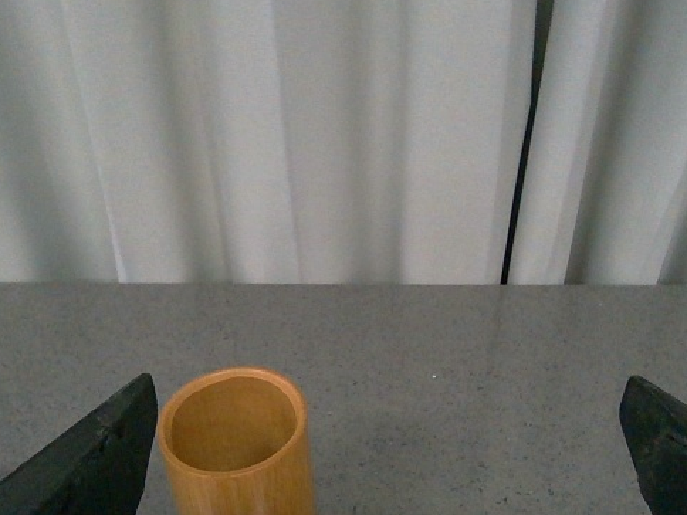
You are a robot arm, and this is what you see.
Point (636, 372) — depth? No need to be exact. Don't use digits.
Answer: Five hundred twenty-three millimetres.
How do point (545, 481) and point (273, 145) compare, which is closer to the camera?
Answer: Point (545, 481).
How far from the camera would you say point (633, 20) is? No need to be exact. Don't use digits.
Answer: Five hundred forty-two millimetres.
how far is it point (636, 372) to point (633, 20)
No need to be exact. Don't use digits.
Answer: Three hundred thirty-two millimetres.
